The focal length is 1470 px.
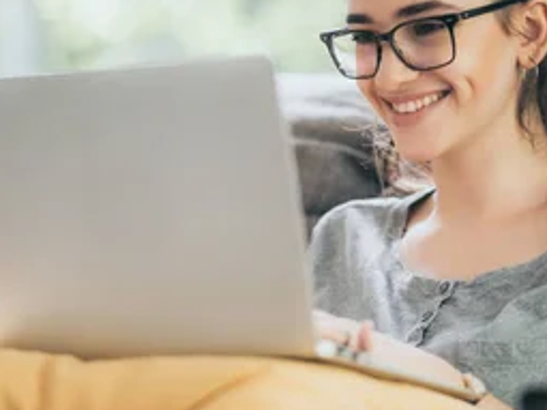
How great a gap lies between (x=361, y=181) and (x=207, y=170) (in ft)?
2.88

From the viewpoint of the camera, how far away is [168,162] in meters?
1.22

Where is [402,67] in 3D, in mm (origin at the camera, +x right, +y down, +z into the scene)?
(151, -161, 1733)

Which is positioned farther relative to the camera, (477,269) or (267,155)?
(477,269)

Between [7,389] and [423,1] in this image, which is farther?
[423,1]

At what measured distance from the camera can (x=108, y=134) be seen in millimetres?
1247

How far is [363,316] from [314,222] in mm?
230

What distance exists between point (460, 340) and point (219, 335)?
1.45ft

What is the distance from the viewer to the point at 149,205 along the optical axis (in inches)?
48.8

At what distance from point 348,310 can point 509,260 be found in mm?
231

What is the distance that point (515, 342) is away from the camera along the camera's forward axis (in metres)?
1.59

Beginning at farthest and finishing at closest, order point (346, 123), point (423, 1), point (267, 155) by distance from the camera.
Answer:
point (346, 123), point (423, 1), point (267, 155)

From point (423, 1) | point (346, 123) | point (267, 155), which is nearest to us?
point (267, 155)

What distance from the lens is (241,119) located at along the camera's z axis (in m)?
1.18

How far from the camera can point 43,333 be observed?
4.51 feet

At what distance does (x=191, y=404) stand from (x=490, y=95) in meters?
0.72

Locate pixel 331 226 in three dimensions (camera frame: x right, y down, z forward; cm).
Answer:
(8, 3, 194)

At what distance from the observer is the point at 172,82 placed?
1.21 metres

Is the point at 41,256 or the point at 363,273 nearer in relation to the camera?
the point at 41,256

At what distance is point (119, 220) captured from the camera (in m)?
1.26

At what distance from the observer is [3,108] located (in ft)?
4.32

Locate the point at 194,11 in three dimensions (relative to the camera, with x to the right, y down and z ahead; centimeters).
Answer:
(-18, -43, 327)

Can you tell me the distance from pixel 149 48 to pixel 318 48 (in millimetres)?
408
